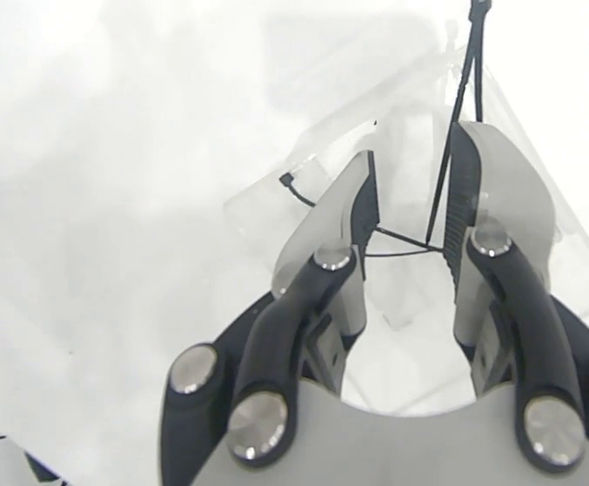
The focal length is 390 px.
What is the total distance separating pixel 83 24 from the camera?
0.555 ft

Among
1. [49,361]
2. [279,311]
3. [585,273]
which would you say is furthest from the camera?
[49,361]

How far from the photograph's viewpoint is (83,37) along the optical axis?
17.1 centimetres

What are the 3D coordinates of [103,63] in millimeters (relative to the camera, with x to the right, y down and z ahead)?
(-75, -75, 173)

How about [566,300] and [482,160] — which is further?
[566,300]

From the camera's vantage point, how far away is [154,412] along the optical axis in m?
0.232

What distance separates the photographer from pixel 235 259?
0.190 m

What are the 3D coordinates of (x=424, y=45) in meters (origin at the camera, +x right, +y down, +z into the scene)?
(0.047, -0.074, 0.129)

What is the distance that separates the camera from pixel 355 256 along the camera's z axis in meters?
0.089

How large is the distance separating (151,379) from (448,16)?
0.209m

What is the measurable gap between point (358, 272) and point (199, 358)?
0.033m

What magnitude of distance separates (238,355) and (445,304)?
11.0cm

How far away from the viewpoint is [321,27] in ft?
0.457

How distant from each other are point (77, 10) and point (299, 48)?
3.51 inches

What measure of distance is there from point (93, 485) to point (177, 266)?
0.413 ft

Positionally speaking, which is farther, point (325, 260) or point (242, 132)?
point (242, 132)

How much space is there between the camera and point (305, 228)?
10.0 cm

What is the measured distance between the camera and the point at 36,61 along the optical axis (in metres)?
0.181

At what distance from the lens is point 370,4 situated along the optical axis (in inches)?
5.11

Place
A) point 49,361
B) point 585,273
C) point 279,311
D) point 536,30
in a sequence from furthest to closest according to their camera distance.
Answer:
1. point 49,361
2. point 585,273
3. point 536,30
4. point 279,311

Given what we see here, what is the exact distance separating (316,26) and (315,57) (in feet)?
0.039

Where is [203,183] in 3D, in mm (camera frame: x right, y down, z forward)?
(-37, -27, 180)

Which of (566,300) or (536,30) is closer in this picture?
(536,30)
